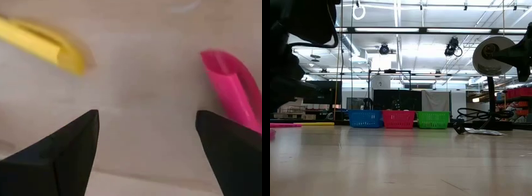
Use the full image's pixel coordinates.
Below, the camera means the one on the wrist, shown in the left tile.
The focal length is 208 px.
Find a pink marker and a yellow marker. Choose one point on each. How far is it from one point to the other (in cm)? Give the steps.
Pink marker: at (237, 90), depth ≈ 9.9 cm
Yellow marker: at (9, 30), depth ≈ 12.1 cm
Gap in the image plane ≈ 12.7 cm
Depth gap = 12.1 − 9.9 = 2.2 cm
Distance = √(gap in the image plane² + depth gap²) = √(12.7² + 2.2²) = 12.9 cm
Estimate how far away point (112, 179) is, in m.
0.150
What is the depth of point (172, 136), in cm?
12.7
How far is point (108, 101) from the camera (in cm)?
13.1
